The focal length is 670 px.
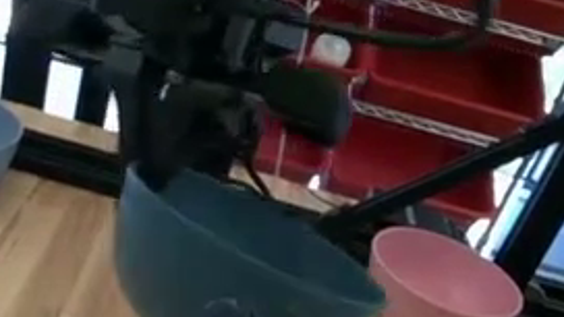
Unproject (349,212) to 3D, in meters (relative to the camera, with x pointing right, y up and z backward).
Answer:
(0.073, -0.062, -0.780)

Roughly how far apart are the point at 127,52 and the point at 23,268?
302mm

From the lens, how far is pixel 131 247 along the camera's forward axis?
0.31 m

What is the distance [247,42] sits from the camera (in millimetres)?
372

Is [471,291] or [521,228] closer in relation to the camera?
[471,291]

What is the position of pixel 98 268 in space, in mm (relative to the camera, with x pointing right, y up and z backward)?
(-174, -104, -614)

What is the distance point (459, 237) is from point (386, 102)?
4.591ft

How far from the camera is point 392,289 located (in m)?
0.65

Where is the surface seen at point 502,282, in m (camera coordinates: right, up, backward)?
(0.219, -0.128, -0.711)

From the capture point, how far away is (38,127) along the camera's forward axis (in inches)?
32.55

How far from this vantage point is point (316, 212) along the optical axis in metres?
0.84

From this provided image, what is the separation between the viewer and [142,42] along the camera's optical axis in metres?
0.36

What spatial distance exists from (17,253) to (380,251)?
14.20 inches

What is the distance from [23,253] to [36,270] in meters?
0.03

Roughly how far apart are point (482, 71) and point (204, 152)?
2.14 metres

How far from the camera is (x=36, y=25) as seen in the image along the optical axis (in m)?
0.37

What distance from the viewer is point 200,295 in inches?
11.46

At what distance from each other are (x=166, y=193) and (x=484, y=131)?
2054 mm

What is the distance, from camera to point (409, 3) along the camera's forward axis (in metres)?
2.15
